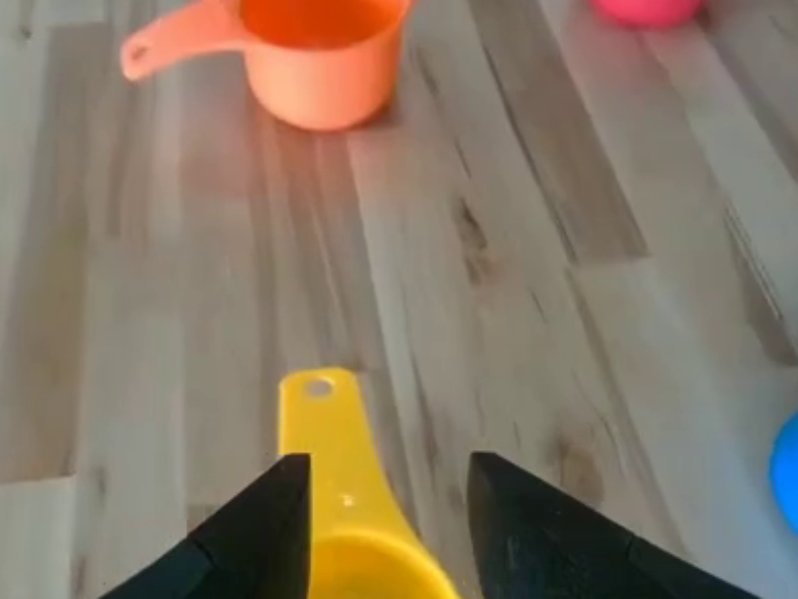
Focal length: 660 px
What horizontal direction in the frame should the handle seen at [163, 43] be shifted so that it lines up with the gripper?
right
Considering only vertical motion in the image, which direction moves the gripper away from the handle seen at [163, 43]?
down
